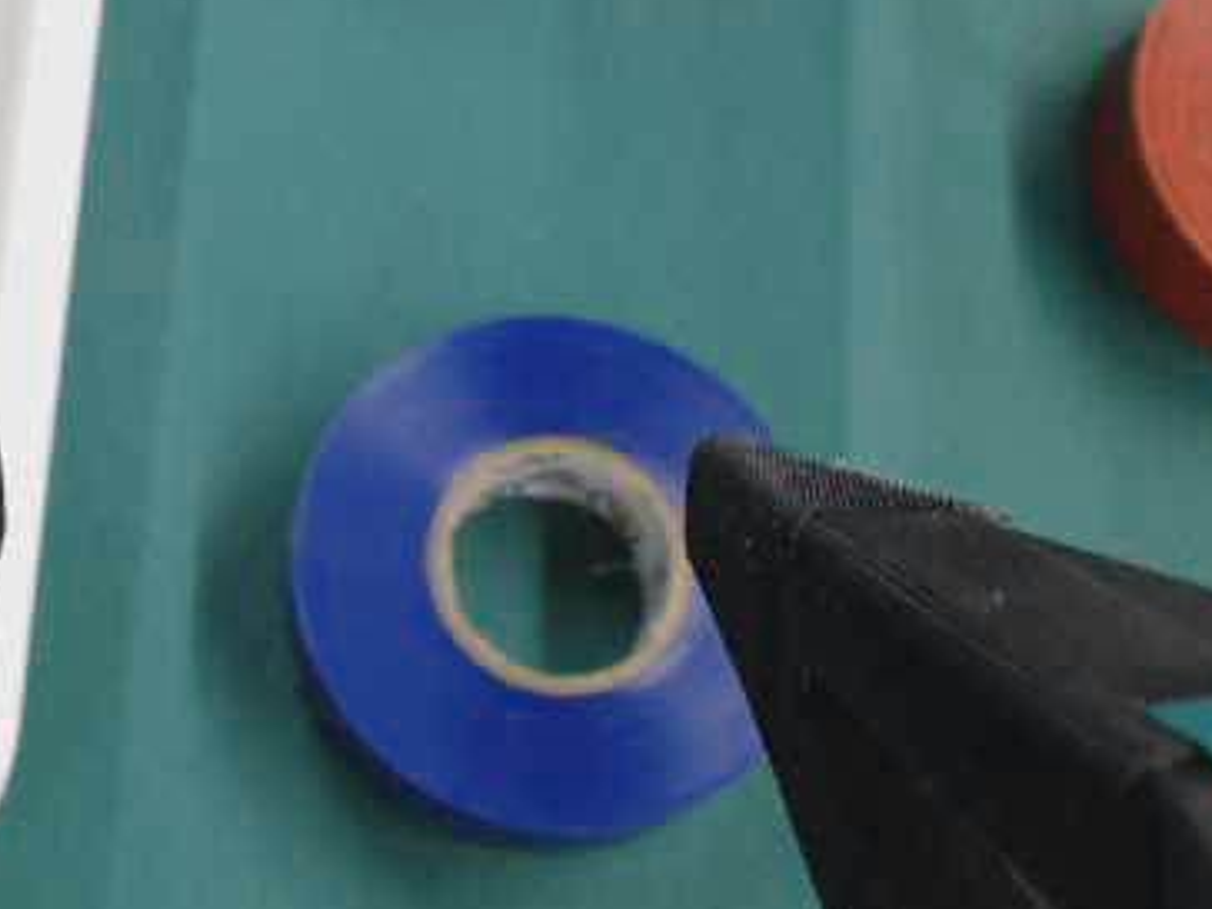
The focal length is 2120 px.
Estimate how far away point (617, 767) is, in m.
0.284
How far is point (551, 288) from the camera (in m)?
0.328
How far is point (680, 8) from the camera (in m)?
0.348
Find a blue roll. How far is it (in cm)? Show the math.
Location: (551, 407)
Edges: (522, 833), (532, 317)
Span in pixels = √((532 − 522)² + (833 − 317)²) = 516 px
Physical span ≈ 7.3 cm
Distance = focal length × physical span / span in pixels = 2120 × 7.3 / 516 = 30.0 cm
